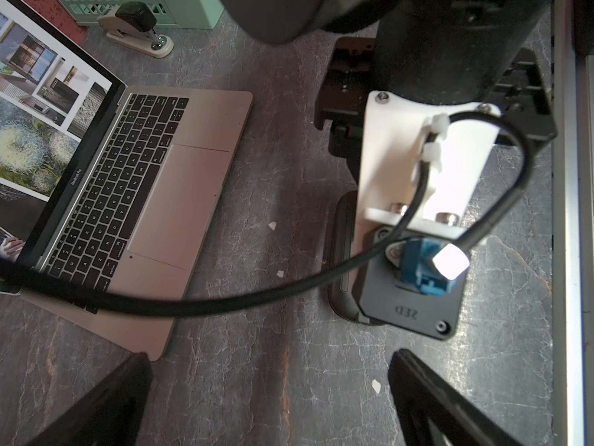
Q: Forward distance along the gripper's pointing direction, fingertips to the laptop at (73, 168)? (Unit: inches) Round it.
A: 11 in
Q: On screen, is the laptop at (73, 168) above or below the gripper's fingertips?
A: above
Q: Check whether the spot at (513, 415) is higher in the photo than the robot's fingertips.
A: no
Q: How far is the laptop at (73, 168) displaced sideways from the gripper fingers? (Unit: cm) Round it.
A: 27 cm left
